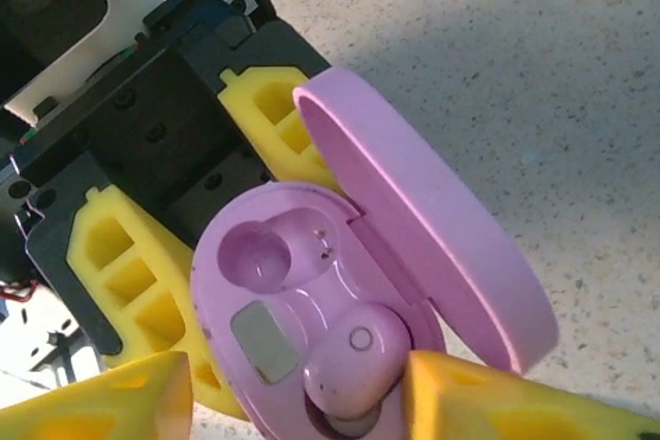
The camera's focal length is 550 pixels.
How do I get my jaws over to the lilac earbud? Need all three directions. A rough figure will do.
I'd say 9 millimeters to the right, 1 millimeter up and 1 millimeter forward.
